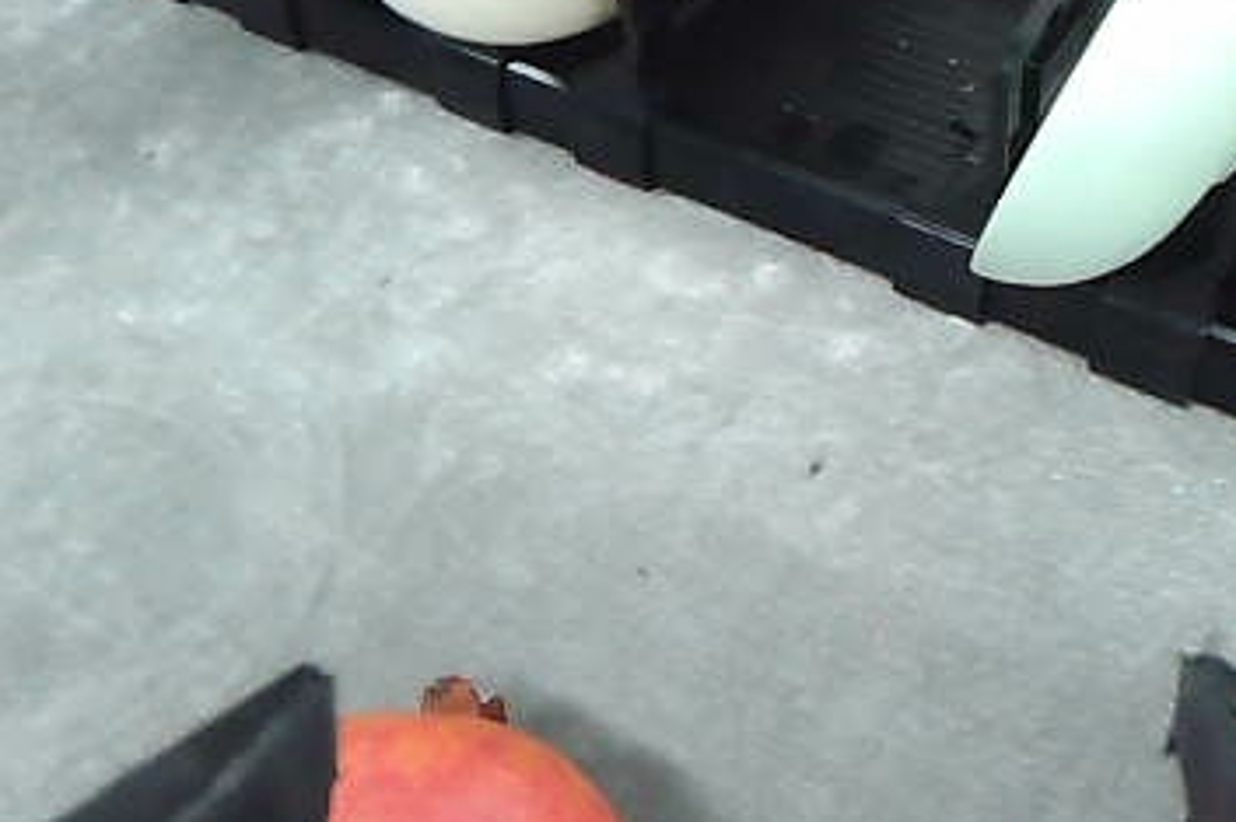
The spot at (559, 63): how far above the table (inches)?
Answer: 0.9 inches.
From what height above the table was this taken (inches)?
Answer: 11.2 inches.
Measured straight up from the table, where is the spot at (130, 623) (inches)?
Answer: 0.0 inches.
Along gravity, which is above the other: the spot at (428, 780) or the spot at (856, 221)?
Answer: The spot at (428, 780).
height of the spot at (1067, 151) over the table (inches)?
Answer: 3.8 inches.
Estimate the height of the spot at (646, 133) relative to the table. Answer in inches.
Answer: 0.7 inches.
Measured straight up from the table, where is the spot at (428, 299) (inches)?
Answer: 0.0 inches.
